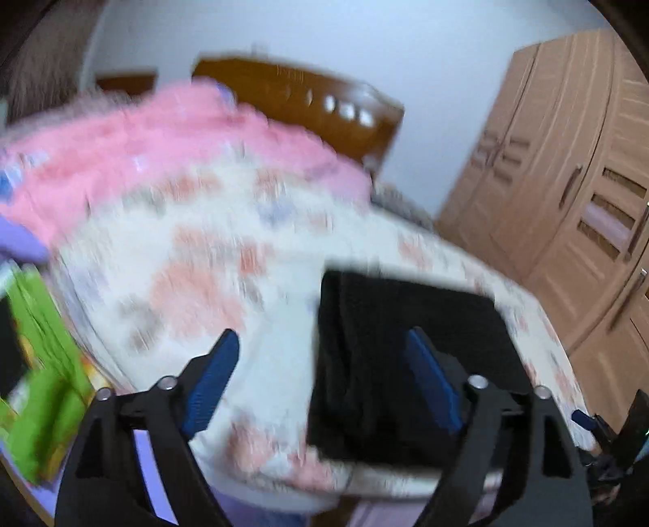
**Question:** With the point at (201, 420) as zero, what's the depth of the point at (223, 353) in cm? Answer in JSON.
**Answer:** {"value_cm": 2.5}

**Question:** With the point at (454, 405) as zero, what's the depth of the point at (261, 189) in cm? Answer in JSON.
**Answer:** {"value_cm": 43.4}

**Question:** With the point at (271, 150) as zero, what's the depth of the point at (236, 99) in cm? Answer in JSON.
**Answer:** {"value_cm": 51.0}

**Question:** Say how far the point at (454, 405) is from the point at (223, 353). (in cm) Answer in JSON.
**Answer:** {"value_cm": 8.8}

**Question:** In this picture, how far from the camera is the point at (425, 111) in cm? Answer in JSON.
**Answer:** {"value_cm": 146.2}

**Question:** How far apart are the point at (201, 420) and the point at (271, 150) in real space, point to point in cm? Answer in JSON.
**Answer:** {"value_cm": 107.0}

